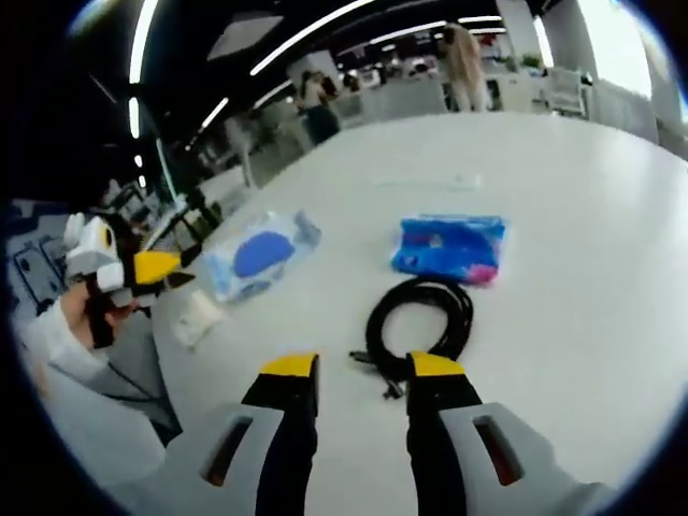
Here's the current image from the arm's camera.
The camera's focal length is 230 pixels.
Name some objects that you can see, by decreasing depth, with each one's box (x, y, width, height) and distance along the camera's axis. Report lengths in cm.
1. blue and white packet: [203, 211, 118, 91]; 35.6 cm
2. small white packet: [173, 289, 52, 61]; 29.5 cm
3. blue tissue pack: [391, 214, 115, 71]; 24.7 cm
4. coiled black cable: [350, 275, 123, 116]; 21.8 cm

